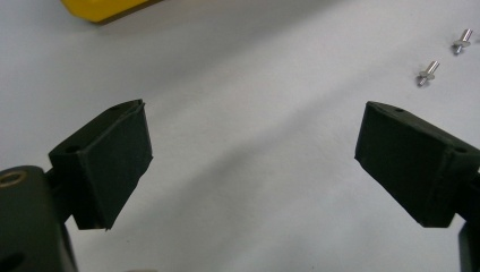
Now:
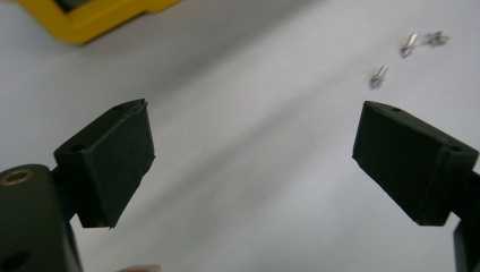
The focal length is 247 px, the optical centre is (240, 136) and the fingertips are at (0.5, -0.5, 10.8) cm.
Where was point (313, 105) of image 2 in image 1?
[349, 102]
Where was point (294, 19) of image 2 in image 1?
[330, 11]
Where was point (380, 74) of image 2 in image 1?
[430, 71]
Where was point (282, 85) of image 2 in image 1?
[314, 78]
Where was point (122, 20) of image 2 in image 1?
[144, 1]
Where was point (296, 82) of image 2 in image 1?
[330, 75]
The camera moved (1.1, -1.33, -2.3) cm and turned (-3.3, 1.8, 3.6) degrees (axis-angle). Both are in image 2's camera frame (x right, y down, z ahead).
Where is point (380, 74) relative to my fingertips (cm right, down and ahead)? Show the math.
In image 1: (430, 71)
Lens distortion: small
Without the rotation = (430, 71) rotated by (3.3, -1.8, -3.6) degrees = (416, 46)
Disparity in x = 416 - 380 = 36 px
Pixels from centre = 416 - 240 = 176 px
Depth = (focal length × move right - pixels from centre × move ahead) / disparity = (247 × 1.1 - 176 × (-2.3)) / 36 = (271.7 - (-404.8)) / 36 = 676.5 / 36 = 18.8 cm
Right of the camera = (x - centre x) × depth / focal length = (380 - 240) × 18.8 / 247 = 10.7 cm
Down from the camera = (y - centre y) × depth / focal length = (74 - 136) × 18.8 / 247 = -4.7 cm
From the fingertips = (right, down, depth) - fingertips = (10.7, -4.7, 18.8) - (0.5, -0.5, 10.8) = (10.2, -4.2, 8.0) cm
If I closed now, would that point be between the fingertips? no
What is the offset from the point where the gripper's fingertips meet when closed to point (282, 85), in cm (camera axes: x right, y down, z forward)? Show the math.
In image 1: (314, 78)
Lens distortion: small
Without the rotation = (314, 78) rotated by (3.3, -1.8, -3.6) degrees = (302, 59)
Disparity in y = 59 - 85 = -26 px
Pixels from centre = 59 - 136 = -77 px
Depth = (focal length × move down - pixels from centre × move ahead) / disparity = (247 × (-1.33) - (-77) × (-2.3)) / (-26) = (-328.51 - 177.1) / (-26) = -505.61 / (-26) = 19.4 cm
Right of the camera = (x - centre x) × depth / focal length = (282 - 240) × 19.4 / 247 = 3.3 cm
Down from the camera = (y - centre y) × depth / focal length = (85 - 136) × 19.4 / 247 = -4.0 cm
From the fingertips = (right, down, depth) - fingertips = (3.3, -4.0, 19.4) - (0.5, -0.5, 10.8) = (2.8, -3.5, 8.6) cm
If I closed now, would that point be between the fingertips? no
